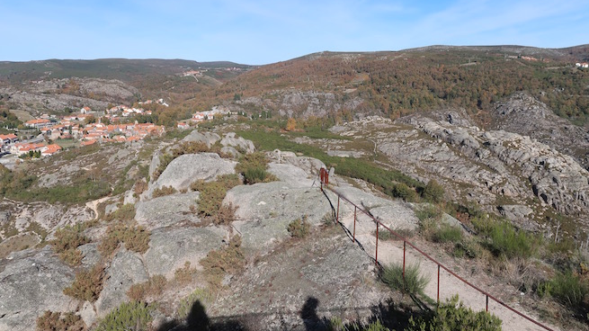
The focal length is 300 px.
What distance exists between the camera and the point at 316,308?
22.9 ft

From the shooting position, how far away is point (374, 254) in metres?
9.12

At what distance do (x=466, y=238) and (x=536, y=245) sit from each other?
1890 mm

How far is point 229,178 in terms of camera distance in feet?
51.8

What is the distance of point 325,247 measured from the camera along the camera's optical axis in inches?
384

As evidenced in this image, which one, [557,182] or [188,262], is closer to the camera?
[188,262]

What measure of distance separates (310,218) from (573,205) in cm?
4039

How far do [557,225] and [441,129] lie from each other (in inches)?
1314

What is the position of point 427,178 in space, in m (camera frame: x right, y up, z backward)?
(19.63, -1.94, -44.04)

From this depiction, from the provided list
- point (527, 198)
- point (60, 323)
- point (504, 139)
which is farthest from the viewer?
point (504, 139)

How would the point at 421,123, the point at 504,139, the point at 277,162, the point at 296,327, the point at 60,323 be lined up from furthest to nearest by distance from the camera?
the point at 421,123 → the point at 504,139 → the point at 277,162 → the point at 60,323 → the point at 296,327

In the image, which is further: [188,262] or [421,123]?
[421,123]

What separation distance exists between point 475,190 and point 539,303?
1500 inches

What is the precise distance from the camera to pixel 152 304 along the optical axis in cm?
820

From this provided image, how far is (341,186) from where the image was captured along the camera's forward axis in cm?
1597

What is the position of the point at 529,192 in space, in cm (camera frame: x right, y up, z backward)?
(3069, -360, -3851)

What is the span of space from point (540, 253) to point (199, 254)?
11.0 metres

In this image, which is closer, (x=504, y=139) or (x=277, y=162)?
(x=277, y=162)

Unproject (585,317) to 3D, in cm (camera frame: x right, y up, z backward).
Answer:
(597, -312, -592)

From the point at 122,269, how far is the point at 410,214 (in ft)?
33.2

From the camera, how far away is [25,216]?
39.4 m

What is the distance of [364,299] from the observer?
695 centimetres

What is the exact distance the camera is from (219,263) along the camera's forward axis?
9374 millimetres
